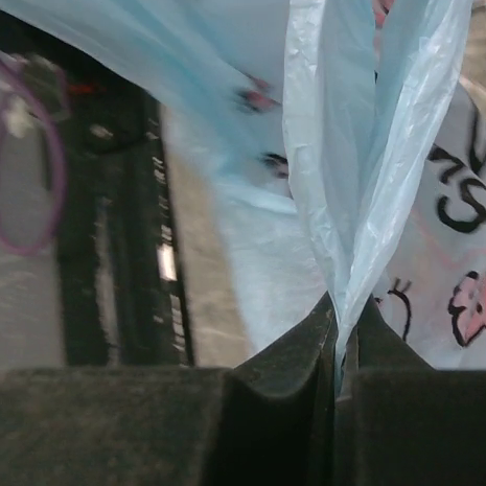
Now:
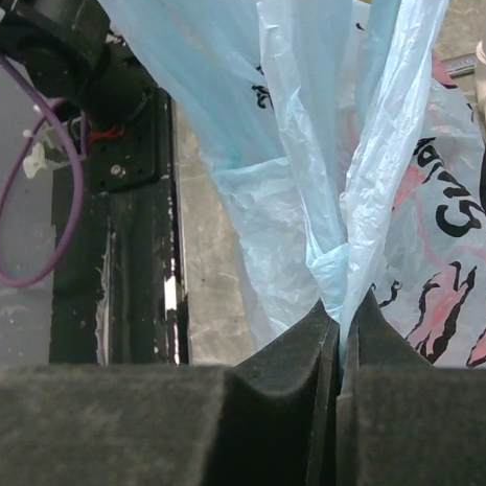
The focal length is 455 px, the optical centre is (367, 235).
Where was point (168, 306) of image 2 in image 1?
[167, 276]
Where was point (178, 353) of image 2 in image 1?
[179, 323]
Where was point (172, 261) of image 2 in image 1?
[166, 230]
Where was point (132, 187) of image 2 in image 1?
[119, 149]
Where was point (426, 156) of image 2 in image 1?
hidden
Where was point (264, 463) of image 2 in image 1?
on the gripper
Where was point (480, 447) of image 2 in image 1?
on the gripper
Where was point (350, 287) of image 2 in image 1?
moved
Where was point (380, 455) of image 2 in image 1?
on the gripper
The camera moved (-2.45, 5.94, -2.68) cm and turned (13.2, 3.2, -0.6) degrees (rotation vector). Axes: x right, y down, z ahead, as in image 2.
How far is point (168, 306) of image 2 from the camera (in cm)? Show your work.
Same point in image 1: (167, 276)
Lens distortion: small
With the camera's turn undone = (167, 276) rotated by (-13.2, -3.2, 0.6) degrees = (124, 386)
Parallax in y = 386 - 306 = 80 px
Pixels from centre = 386 - 235 = 151 px
Depth = (focal length · move down - pixels from centre · move ahead) / parallax = (455 · 5.94 - 151 · (-2.68)) / 80 = (2702.7 - (-404.68)) / 80 = 3107.38 / 80 = 38.8 cm
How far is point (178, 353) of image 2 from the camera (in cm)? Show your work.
Same point in image 1: (179, 323)
Lens distortion: small
With the camera's turn undone = (179, 323) rotated by (-13.2, -3.2, 0.6) degrees = (131, 441)
Parallax in y = 441 - 353 = 88 px
Pixels from centre = 441 - 235 = 206 px
Depth = (focal length · move down - pixels from centre · move ahead) / parallax = (455 · 5.94 - 206 · (-2.68)) / 88 = (2702.7 - (-552.08)) / 88 = 3254.78 / 88 = 37.0 cm
